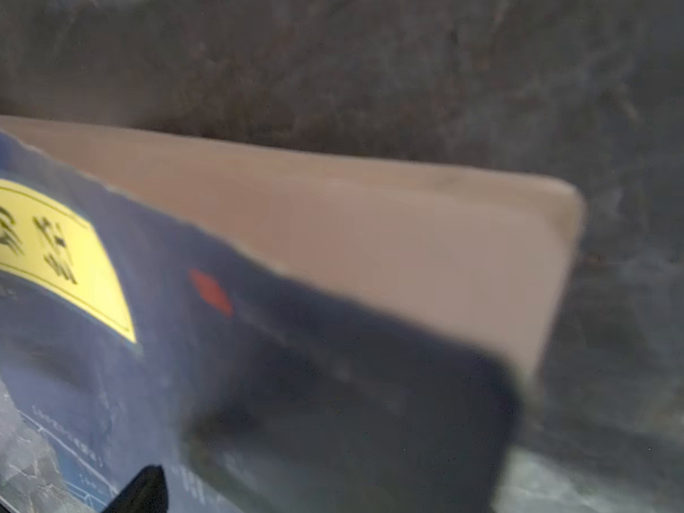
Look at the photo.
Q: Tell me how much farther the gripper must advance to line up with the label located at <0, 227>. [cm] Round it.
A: 4 centimetres.
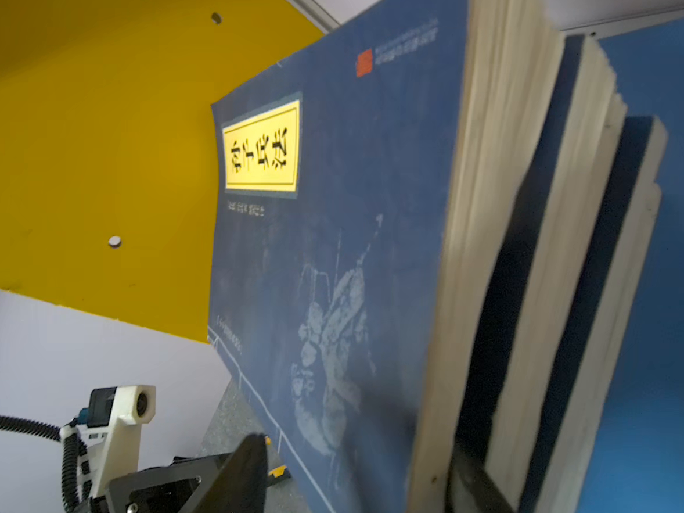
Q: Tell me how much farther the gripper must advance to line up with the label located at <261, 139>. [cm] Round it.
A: 10 centimetres.
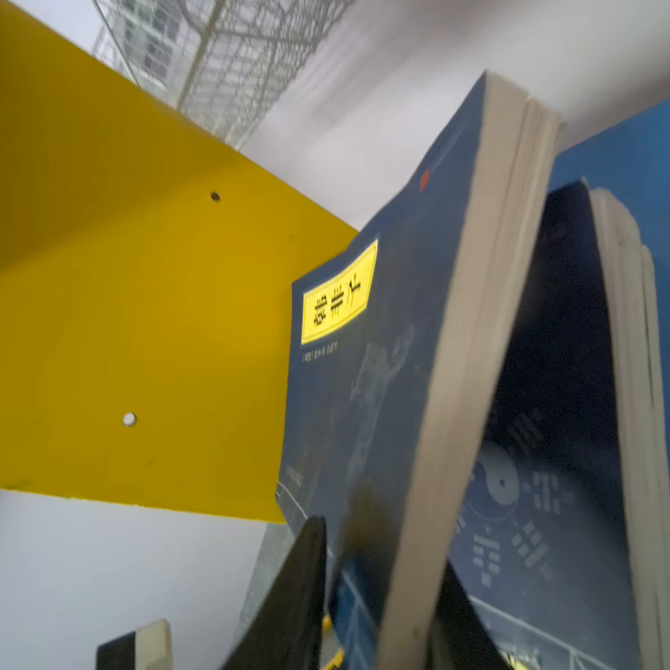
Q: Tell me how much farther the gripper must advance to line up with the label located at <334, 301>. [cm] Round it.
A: 11 centimetres.
